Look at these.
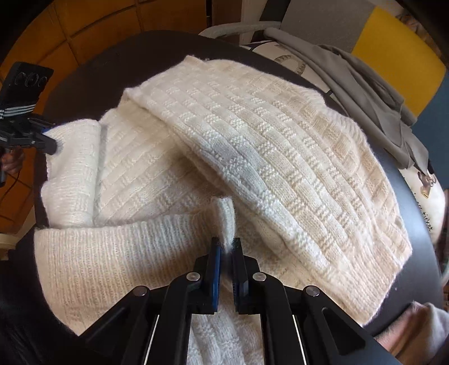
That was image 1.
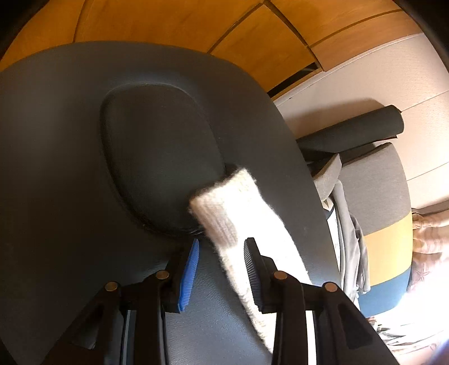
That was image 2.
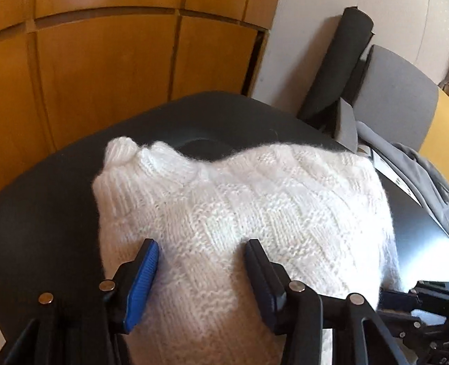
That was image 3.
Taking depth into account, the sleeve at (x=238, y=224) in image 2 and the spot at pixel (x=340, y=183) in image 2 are 65.3 cm apart.
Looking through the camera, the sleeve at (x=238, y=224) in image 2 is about 14.4 cm away.
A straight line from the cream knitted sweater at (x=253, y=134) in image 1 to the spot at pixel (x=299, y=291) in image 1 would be 13.0 cm long.
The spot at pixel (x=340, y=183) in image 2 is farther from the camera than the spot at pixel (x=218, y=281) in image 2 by 44.9 cm.
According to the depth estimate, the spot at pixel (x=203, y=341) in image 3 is 7.6 cm from the camera.
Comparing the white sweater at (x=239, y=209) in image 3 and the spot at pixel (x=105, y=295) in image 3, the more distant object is the white sweater at (x=239, y=209) in image 3.
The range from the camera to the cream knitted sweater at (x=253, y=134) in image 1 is 14.9 cm.
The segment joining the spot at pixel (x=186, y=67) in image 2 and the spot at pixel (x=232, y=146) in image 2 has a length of 13.5 cm.
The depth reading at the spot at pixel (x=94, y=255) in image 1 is 11.0 cm.
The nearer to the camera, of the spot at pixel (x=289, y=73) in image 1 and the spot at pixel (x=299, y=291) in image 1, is the spot at pixel (x=299, y=291) in image 1.
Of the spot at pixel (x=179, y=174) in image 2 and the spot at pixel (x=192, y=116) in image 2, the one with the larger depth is the spot at pixel (x=192, y=116) in image 2.
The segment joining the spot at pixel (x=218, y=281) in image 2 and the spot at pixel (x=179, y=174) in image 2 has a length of 9.7 cm.
